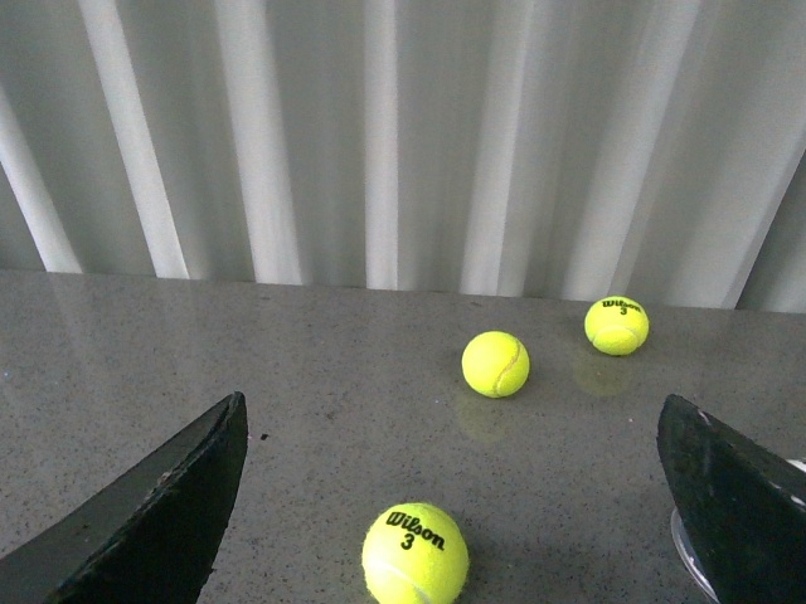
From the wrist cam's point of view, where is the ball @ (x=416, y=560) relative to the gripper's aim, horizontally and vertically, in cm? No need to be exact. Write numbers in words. Zero centimetres to the left, twenty-one centimetres down.
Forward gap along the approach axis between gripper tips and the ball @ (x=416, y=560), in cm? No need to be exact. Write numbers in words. Eleven centimetres.
